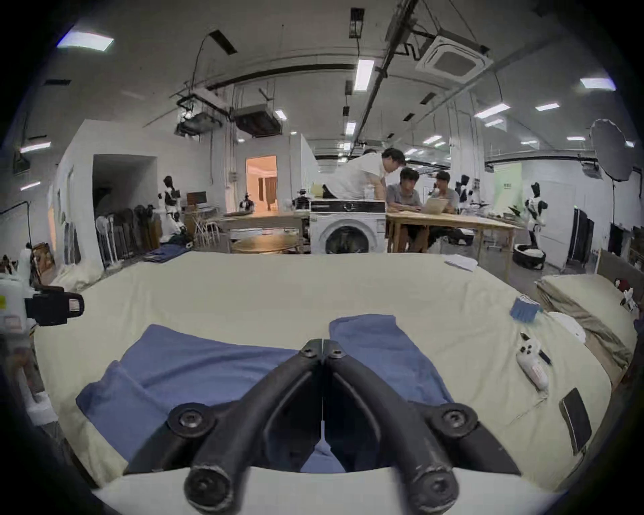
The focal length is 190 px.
So how far away from us is pixel <292, 142> in this picture? Reply in plain English.
Somewhere near 5.40 meters.

Estimate how far from the lens pixel <209, 380> is. Reply in plain English.
Roughly 0.24 meters from the viewpoint.

how much further is pixel <442, 197> than pixel <155, 288> from the cam
Reply in plain English.
That's about 1.50 meters.

Please compute the straight-line distance between pixel <292, 142> and pixel <209, 380>. Reply in plain English.
6.54 meters

